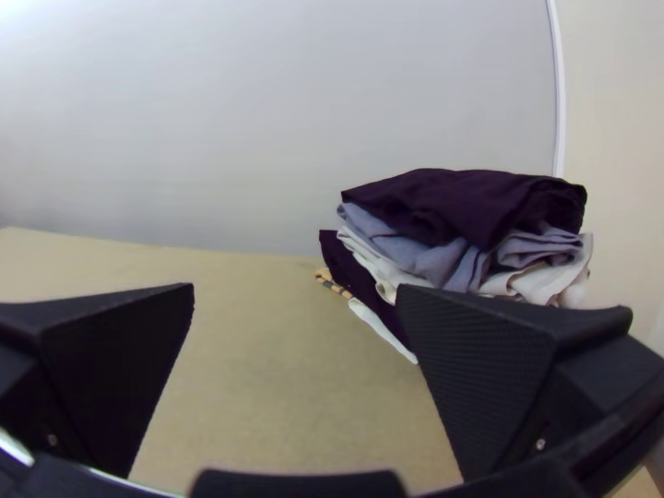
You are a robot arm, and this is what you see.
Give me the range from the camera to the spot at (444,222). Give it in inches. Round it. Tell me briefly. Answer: Approximately 11 inches.
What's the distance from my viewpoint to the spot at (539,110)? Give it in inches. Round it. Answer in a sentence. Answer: Its depth is about 22 inches.
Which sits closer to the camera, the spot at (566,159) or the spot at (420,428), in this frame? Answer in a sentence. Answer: The spot at (420,428) is the nearer one.
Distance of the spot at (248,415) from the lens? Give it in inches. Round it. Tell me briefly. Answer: Approximately 9 inches.
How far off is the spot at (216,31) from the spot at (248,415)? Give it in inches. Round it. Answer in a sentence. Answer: I get 26 inches.
